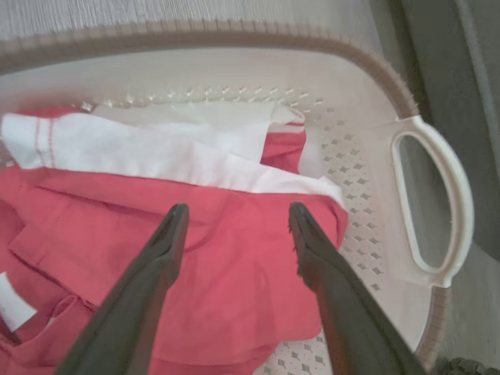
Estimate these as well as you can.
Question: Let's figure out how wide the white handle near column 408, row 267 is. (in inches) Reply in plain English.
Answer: Side to side, the width of the white handle near column 408, row 267 is about 2.4 inches.

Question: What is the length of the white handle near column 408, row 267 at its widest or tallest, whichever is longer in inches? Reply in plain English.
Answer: Measured end to end, the white handle near column 408, row 267 is approximately 4.6 inches.

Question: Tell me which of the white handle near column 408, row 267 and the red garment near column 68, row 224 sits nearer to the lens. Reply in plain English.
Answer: Of the white handle near column 408, row 267 and the red garment near column 68, row 224, the one in front from the camera's view is the red garment.

